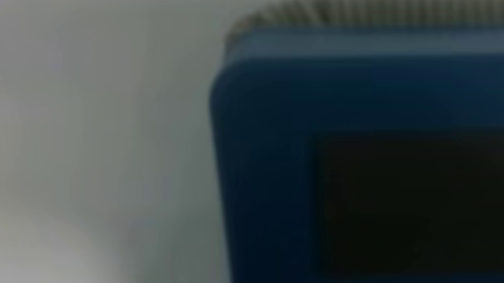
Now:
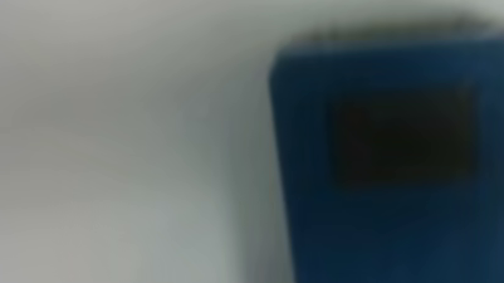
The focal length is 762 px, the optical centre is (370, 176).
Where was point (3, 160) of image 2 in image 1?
[21, 127]
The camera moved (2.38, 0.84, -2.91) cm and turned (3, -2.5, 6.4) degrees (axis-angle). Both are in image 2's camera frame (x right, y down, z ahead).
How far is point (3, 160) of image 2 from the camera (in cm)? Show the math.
Same point in image 1: (21, 127)
Lens distortion: small
Corrected for the turn = (21, 127) rotated by (-3, 2.5, -6.4) degrees = (60, 204)
Shift in x = 60 - 3 = 57 px
Pixels from centre = 60 - 370 = -310 px
Depth = (focal length * move right - pixels from centre * move ahead) / shift = (762 * 2.38 - (-310) * (-2.91)) / 57 = (1813.56 - 902.1) / 57 = 911.46 / 57 = 16.0 cm
